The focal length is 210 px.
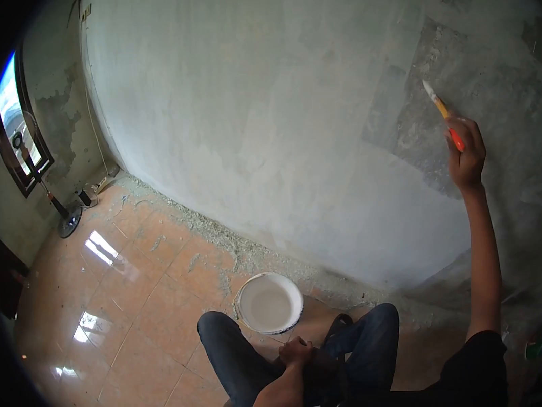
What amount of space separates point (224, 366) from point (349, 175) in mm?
646

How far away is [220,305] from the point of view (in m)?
0.993

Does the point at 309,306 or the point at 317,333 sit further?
the point at 309,306

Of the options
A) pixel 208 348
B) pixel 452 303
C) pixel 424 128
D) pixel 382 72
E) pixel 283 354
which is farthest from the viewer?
pixel 452 303

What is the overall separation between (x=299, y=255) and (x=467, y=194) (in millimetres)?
957

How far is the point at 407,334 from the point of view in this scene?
85.2 cm

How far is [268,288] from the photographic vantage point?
0.925 meters

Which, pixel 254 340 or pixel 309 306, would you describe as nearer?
pixel 254 340

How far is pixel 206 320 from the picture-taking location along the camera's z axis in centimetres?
48.4

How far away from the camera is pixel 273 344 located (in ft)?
2.872

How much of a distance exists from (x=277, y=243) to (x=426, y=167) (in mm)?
846

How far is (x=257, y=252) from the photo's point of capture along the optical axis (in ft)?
3.929

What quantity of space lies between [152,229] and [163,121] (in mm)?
772

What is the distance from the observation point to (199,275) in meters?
1.093

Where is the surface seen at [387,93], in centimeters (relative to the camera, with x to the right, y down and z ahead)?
(25.7, -25.2, 36.9)

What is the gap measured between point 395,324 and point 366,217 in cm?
39.7

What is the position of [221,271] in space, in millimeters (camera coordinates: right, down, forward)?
(-289, 379, 1110)

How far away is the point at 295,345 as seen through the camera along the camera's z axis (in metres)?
0.524

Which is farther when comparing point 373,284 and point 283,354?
point 373,284

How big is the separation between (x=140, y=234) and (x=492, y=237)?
65.64 inches

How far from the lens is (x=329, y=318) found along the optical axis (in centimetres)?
95.6

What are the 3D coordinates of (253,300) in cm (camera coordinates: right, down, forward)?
(-9.6, 46.7, 93.2)

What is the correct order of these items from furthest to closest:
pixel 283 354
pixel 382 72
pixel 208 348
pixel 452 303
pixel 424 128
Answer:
pixel 452 303 → pixel 283 354 → pixel 208 348 → pixel 424 128 → pixel 382 72
